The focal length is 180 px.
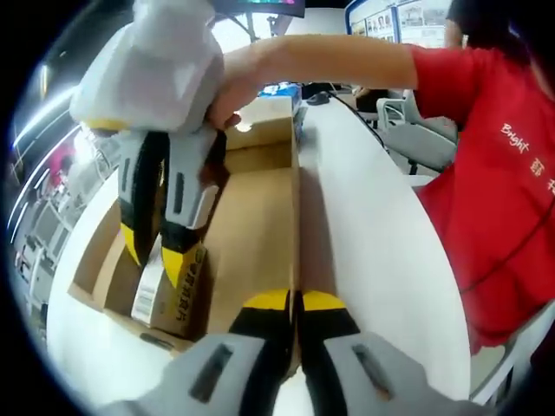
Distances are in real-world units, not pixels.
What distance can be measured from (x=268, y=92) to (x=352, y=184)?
236 mm

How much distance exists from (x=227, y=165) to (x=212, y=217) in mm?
112

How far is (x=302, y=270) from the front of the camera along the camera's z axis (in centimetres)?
18.3

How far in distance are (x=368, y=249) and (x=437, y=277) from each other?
9.3cm

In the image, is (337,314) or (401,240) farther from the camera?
(401,240)

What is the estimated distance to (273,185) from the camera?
0.936 feet

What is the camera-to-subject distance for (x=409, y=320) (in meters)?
0.123

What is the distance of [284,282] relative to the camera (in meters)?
0.177

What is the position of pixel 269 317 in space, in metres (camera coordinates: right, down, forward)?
(-0.009, 0.049, 0.074)

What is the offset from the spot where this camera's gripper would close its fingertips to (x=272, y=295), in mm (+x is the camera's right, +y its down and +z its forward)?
(-7, -3, -28)

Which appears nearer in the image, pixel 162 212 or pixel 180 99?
pixel 180 99

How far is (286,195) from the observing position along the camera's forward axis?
266 mm

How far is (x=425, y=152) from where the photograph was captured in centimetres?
74.1

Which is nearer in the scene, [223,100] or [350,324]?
[350,324]

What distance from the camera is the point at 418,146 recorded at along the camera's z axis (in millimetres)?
780

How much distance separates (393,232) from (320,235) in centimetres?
9.1

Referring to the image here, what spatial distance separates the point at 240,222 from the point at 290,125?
163mm

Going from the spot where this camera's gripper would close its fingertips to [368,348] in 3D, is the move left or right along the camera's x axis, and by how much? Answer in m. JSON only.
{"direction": "right", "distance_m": 0.032}

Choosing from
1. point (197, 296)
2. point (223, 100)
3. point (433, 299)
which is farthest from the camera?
point (197, 296)

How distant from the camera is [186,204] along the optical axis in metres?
0.102

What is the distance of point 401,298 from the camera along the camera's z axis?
0.141m

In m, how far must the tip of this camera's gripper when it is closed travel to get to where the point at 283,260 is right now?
0.070

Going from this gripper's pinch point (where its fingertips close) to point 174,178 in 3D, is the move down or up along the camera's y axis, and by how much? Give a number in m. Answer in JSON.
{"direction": "up", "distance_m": 0.071}

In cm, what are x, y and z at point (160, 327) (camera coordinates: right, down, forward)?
(-11.3, 10.2, 10.6)

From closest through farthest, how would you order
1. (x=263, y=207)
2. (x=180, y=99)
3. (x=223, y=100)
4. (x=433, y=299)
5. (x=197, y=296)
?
(x=180, y=99) → (x=223, y=100) → (x=433, y=299) → (x=197, y=296) → (x=263, y=207)

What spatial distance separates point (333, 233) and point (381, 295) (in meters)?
0.091

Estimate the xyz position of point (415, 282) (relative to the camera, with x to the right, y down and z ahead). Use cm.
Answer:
(13.2, 7.5, 14.7)
